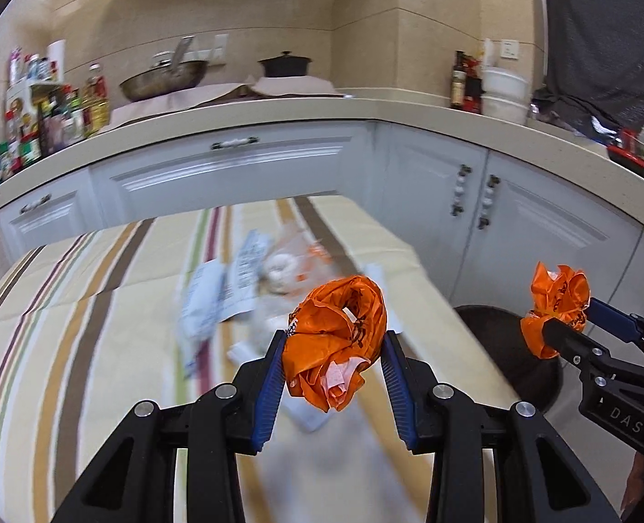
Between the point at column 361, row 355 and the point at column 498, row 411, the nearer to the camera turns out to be the point at column 498, row 411.
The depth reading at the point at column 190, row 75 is 653 mm.
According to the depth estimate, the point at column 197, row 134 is 581 mm from the camera.
